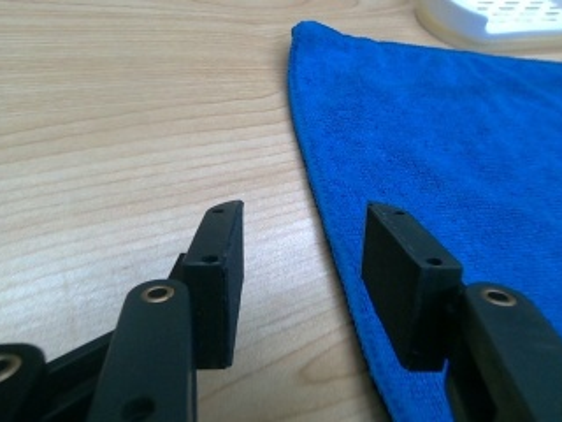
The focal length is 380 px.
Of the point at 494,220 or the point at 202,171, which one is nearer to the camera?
the point at 202,171

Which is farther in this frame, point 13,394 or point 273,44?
point 273,44

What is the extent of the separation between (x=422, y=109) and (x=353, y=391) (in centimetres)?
16.5

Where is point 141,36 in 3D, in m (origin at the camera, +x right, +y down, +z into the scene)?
(-0.076, -0.096, 0.205)

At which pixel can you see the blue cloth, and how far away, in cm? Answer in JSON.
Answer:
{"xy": [490, 150], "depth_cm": 21.7}

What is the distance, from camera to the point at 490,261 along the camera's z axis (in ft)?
0.571

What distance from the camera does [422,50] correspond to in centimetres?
26.0

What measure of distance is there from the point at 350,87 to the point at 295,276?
0.127 meters

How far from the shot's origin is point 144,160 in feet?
0.521

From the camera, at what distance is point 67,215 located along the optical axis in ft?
0.448

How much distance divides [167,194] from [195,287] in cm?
8.7

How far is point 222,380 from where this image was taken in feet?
0.391

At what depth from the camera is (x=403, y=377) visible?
0.430 feet

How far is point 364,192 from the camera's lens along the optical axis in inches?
7.03

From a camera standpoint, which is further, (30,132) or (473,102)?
(473,102)

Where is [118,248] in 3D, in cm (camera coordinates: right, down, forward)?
(-5.8, 1.4, 13.5)

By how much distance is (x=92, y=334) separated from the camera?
11.7cm

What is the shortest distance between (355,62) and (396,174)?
0.282 feet
